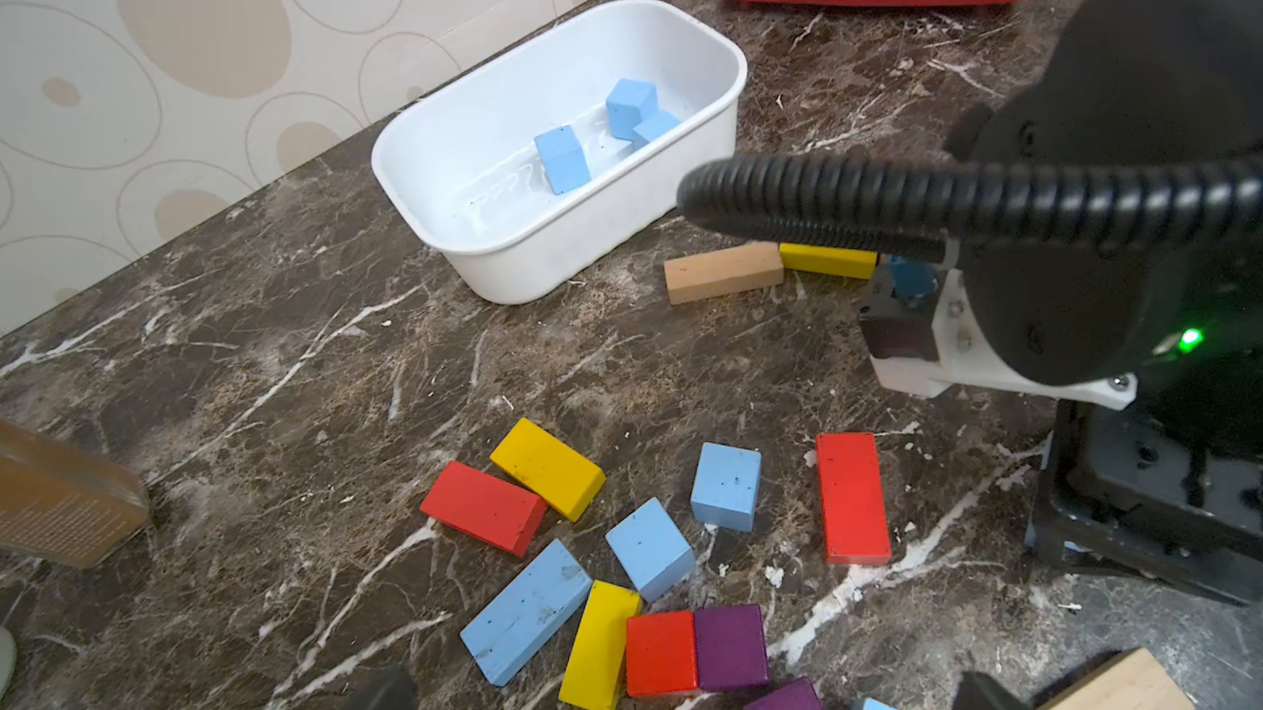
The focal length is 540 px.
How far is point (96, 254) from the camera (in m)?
0.450
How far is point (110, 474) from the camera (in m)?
0.307
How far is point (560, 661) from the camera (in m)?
0.256
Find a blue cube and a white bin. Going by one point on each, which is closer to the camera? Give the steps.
Blue cube: pixel (725, 487), depth ≈ 25.6 cm
White bin: pixel (518, 234), depth ≈ 30.5 cm
Depths: 25.6 < 30.5
Closer to the camera: blue cube
